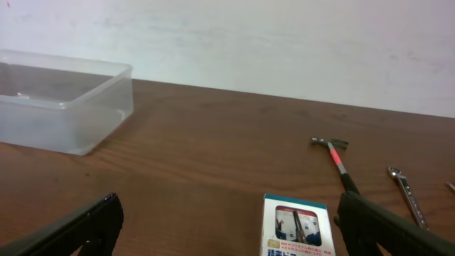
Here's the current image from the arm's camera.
Which direction along the image's vertical axis must the gripper shift to point at the box @ (296, 222)?
Answer: down
From the wrist camera view, is the box @ (296, 222) on the gripper's left side?
Answer: no
Let me know the depth of the box @ (296, 222). Answer in metres.
Answer: 0.264
